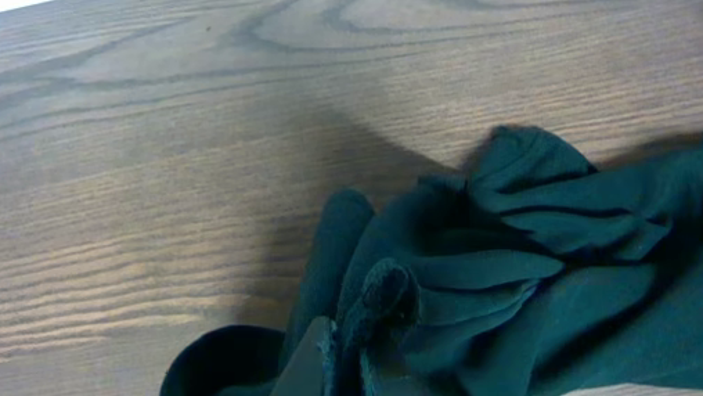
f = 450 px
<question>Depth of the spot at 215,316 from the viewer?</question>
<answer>35.3cm.</answer>
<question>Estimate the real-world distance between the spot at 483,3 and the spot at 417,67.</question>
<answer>9.5cm.</answer>
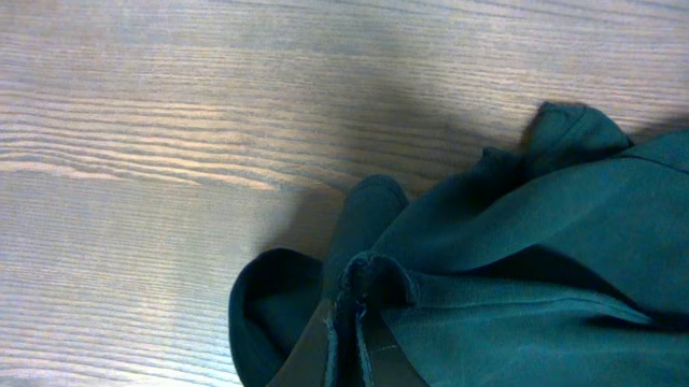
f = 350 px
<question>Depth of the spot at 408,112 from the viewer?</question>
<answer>33.9cm.</answer>
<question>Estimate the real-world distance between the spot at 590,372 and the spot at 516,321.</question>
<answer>7.6cm.</answer>
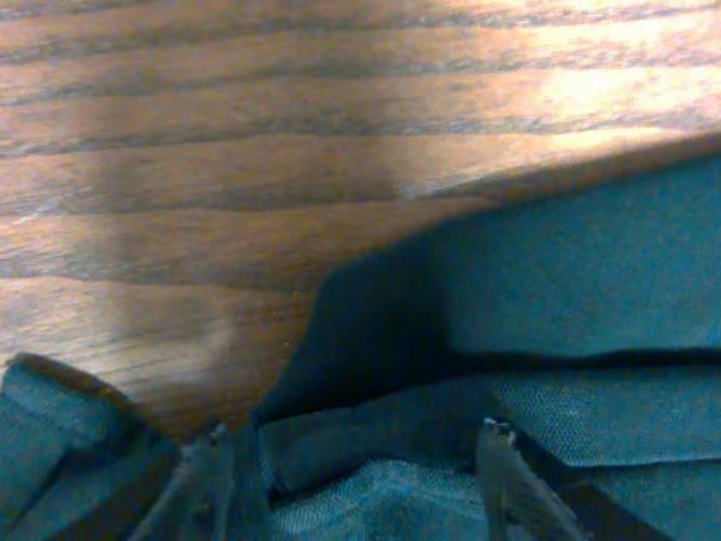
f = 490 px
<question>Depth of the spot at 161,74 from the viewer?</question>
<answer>10.8cm.</answer>
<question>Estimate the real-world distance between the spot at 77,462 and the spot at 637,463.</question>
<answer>13.3cm.</answer>
